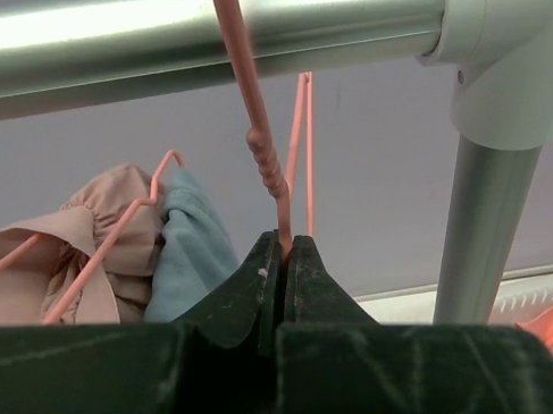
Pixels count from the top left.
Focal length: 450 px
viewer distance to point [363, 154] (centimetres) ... 46.4
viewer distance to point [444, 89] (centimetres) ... 41.2
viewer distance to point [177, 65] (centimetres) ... 7.1
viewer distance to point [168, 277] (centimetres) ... 27.7
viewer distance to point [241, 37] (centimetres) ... 6.8
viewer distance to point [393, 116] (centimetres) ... 43.2
